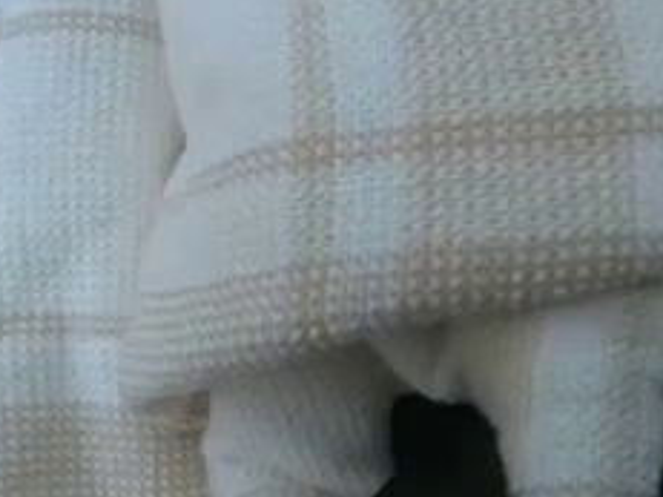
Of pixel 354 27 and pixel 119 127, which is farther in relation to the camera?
pixel 119 127

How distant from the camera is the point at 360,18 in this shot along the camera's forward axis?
4.03 inches

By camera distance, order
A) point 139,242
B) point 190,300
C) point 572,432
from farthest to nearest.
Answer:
point 139,242 → point 190,300 → point 572,432

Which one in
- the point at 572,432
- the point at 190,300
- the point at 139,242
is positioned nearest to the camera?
the point at 572,432

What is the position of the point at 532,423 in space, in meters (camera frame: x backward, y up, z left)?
(-0.086, -0.017, -0.019)

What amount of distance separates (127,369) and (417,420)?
3.7cm

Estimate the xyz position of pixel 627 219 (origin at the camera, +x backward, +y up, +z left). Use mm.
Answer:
(-89, 3, -29)

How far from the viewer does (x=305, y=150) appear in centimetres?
10.2

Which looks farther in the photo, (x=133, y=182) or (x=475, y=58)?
(x=133, y=182)

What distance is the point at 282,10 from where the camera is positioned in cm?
10.6

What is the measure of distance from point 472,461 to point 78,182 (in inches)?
2.69

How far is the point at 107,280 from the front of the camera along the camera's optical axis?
12.4cm

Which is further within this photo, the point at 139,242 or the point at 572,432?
the point at 139,242

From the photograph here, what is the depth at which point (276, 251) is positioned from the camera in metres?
0.100

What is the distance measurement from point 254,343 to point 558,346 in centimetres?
3.2

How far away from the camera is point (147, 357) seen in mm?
109

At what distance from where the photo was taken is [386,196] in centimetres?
9.7

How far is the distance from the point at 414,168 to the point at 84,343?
0.051 m

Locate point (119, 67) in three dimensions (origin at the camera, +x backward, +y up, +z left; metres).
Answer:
(-0.132, 0.024, 0.028)

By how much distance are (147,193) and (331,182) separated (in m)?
0.038

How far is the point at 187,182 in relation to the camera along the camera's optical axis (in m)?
0.112

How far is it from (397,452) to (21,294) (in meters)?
0.056

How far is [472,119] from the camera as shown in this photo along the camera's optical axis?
3.81 inches
